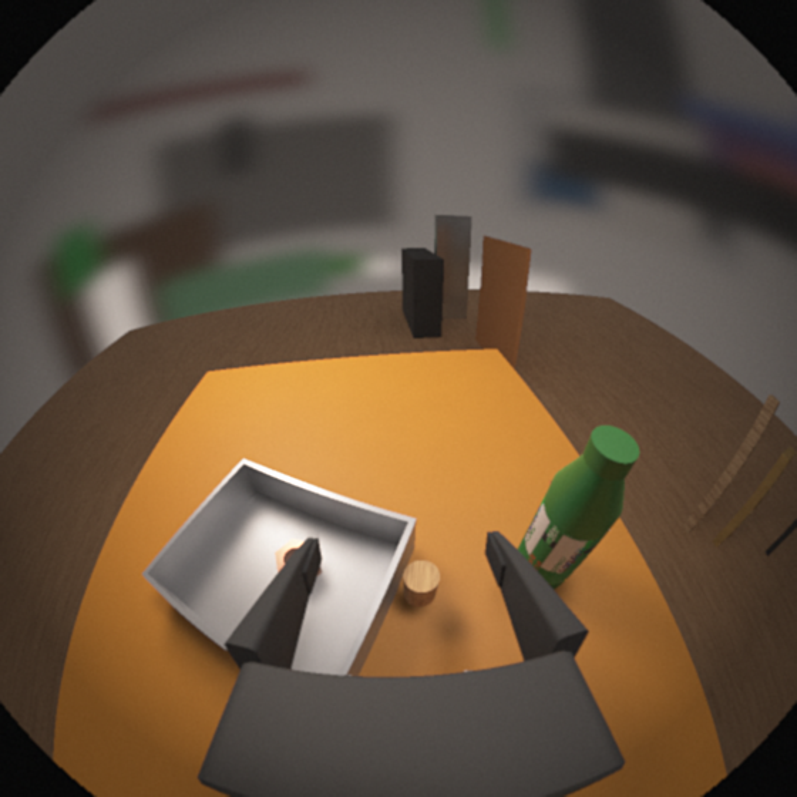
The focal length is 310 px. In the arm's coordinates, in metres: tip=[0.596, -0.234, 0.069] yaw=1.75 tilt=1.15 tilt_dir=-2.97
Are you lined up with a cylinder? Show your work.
Cylinder: pixel (420, 582)
Where the gripper would land if lowered straight down: (404, 596)
Offset right in the picture ≈ 0.011 m
Offset up in the picture ≈ -0.002 m
Picture right, in the arm's axes = (cos(yaw), sin(yaw)) = (cos(1.75), sin(1.75)) = (-0.178, 0.984)
Picture up, in the arm's axes = (-sin(yaw), cos(yaw)) = (-0.984, -0.178)
Move = offset right · picture right + offset up · picture up = 0.011 · (-0.178, 0.984) + (-0.002) · (-0.984, -0.178) = (0.000, 0.011) m
Goal = tip + move = (0.596, -0.234) + (0.000, 0.011) = (0.596, -0.223) m
Distance to move = √(0.000² + 0.011²) = 0.011 m
Lined up (within 0.02 m)? 0.011 < 0.02, so yes
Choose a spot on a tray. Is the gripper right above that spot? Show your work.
Tray: pixel (244, 562)
Where the gripper would land if lowered straight down: (404, 596)
Offset right in the picture ≈ -0.133 m
Offset up in the picture ≈ 0.020 m
Picture right, in the arm's axes = (cos(yaw), sin(yaw)) = (cos(1.75), sin(1.75)) = (-0.178, 0.984)
Picture up, in the arm's axes = (-sin(yaw), cos(yaw)) = (-0.984, -0.178)
Move = offset right · picture right + offset up · picture up = -0.133 · (-0.178, 0.984) + 0.020 · (-0.984, -0.178) = (0.004, -0.134) m
Goal = tip + move = (0.596, -0.234) + (0.004, -0.134) = (0.600, -0.368) m
Distance to move = √(0.004² + (-0.134)²) = 0.134 m
Lined up (within 0.02 m)? 0.134 ≥ 0.02, so no
